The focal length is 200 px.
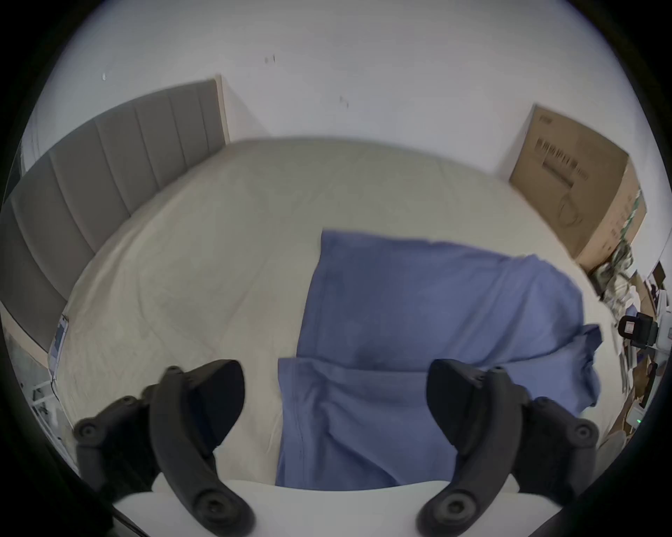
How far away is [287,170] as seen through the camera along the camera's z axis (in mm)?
477

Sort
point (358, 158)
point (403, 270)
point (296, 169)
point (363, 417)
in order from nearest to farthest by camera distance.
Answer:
point (363, 417) < point (403, 270) < point (296, 169) < point (358, 158)

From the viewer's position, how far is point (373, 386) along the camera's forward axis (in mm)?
172

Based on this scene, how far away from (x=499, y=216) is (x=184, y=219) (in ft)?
2.58

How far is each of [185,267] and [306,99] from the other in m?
0.85

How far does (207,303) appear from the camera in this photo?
0.708 ft

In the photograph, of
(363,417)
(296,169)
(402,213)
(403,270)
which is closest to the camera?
(363,417)

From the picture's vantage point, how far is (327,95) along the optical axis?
63.2cm

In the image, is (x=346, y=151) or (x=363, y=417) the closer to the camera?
(x=363, y=417)

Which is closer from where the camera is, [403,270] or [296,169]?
[403,270]

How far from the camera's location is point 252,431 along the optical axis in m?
0.13

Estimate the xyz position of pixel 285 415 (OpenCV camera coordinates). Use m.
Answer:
(-0.048, 0.137, 0.148)

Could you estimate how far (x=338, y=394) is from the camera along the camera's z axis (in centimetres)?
16.6

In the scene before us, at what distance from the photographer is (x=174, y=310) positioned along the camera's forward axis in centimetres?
20.3

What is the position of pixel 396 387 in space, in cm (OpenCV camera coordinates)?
(6.0, 11.9, 17.2)

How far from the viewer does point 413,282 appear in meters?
0.26

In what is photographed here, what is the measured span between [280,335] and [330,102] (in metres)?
0.91

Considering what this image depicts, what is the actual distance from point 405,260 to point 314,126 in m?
0.82

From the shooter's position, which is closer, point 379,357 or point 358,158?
point 379,357

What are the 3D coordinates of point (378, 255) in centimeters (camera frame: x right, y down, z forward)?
(6.1, -2.0, 28.3)

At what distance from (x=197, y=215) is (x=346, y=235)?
0.31 meters

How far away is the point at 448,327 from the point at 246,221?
1.160ft

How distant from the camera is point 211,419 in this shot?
5.2 centimetres
